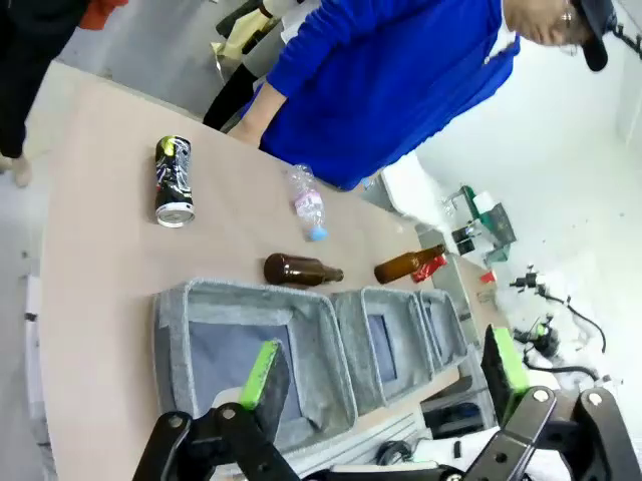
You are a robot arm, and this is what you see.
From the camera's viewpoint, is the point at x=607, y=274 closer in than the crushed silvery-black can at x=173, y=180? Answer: no
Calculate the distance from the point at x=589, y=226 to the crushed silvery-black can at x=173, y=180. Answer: ~3719 mm
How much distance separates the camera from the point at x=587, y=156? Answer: ~2995 mm
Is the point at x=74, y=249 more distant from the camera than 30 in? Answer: no
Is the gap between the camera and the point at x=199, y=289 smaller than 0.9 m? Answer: yes
